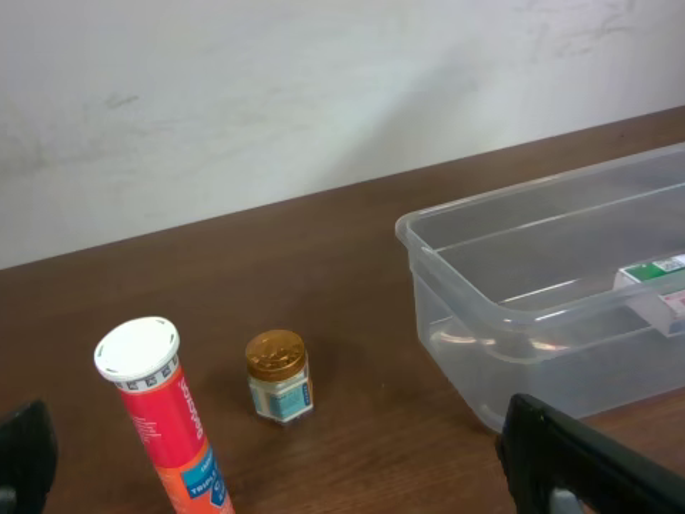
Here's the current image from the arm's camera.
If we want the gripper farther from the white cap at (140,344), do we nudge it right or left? Right
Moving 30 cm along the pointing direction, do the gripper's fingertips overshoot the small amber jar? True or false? True
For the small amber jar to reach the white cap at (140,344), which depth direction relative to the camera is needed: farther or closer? Closer
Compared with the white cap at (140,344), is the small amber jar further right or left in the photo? Right
